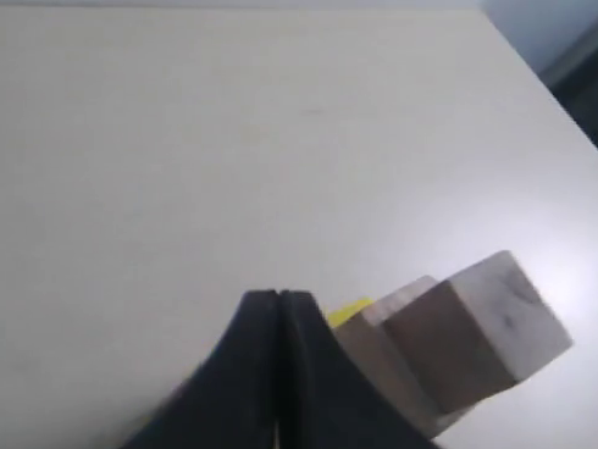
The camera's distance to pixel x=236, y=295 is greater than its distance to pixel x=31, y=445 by 11.4 centimetres.
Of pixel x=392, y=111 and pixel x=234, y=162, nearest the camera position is pixel x=234, y=162.
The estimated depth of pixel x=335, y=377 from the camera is 8.6 centimetres.
